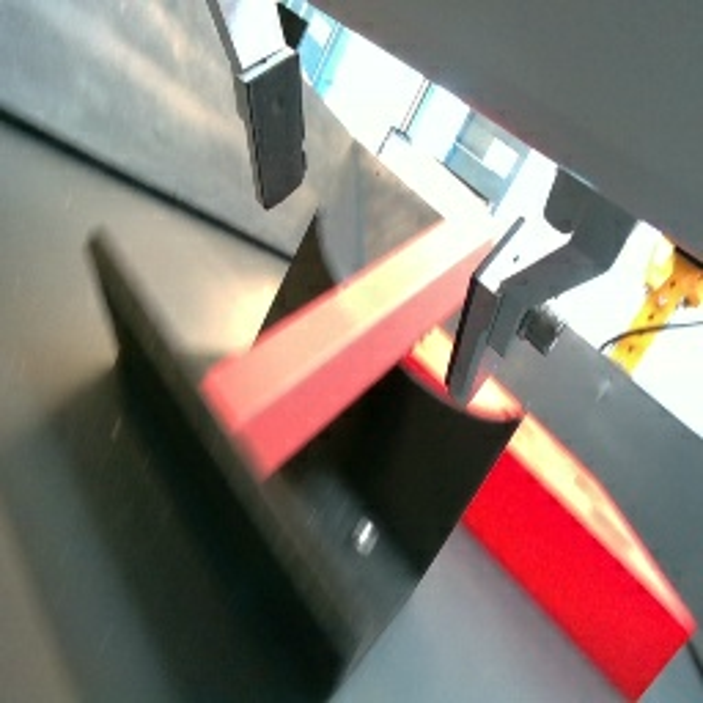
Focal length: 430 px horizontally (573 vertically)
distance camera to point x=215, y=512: 127 millimeters
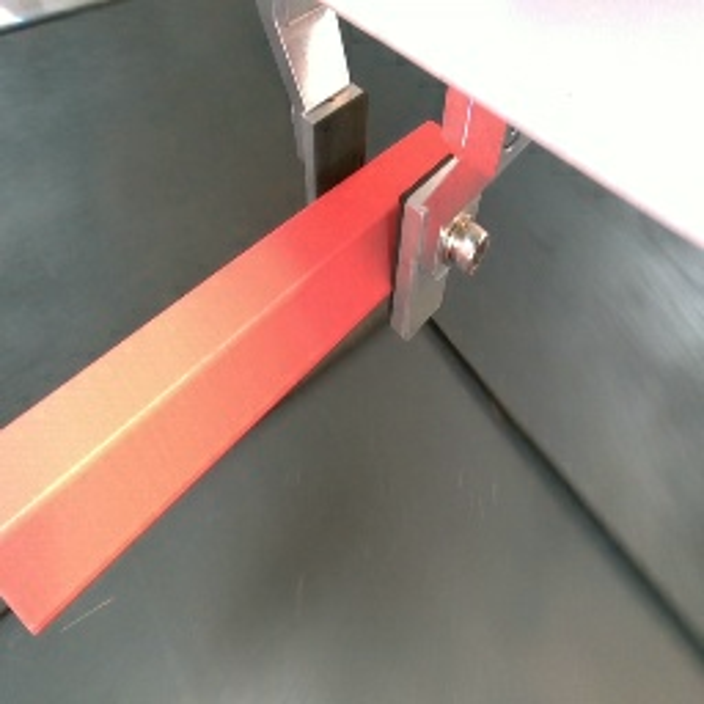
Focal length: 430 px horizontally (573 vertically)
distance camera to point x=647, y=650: 259 millimeters
